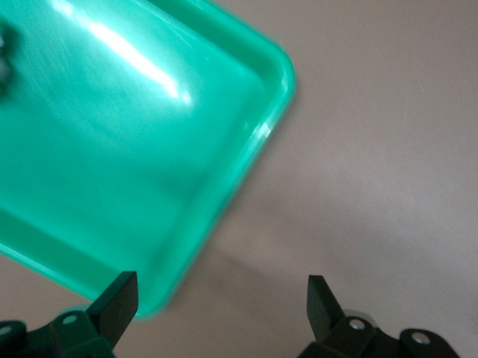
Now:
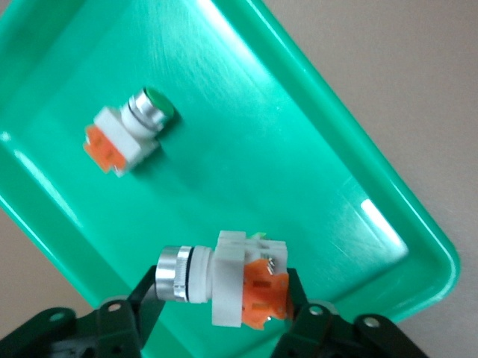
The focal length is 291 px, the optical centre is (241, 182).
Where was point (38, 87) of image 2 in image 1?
out of view
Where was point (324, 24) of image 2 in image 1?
out of view
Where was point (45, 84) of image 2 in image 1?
out of view
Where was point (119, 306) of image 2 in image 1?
on the gripper
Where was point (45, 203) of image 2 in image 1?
out of view
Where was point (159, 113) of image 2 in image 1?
out of view
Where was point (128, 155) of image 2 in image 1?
out of view
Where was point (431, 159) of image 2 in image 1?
out of view
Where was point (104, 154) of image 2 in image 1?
out of view
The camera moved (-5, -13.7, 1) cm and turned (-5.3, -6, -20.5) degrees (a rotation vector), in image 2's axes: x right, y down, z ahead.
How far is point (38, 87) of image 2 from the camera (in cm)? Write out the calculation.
In image 1: out of view, so can't triangulate
Depth ≈ 23.0 cm
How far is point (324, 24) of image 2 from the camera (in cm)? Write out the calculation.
In image 1: out of view, so can't triangulate
Depth ≈ 18.5 cm
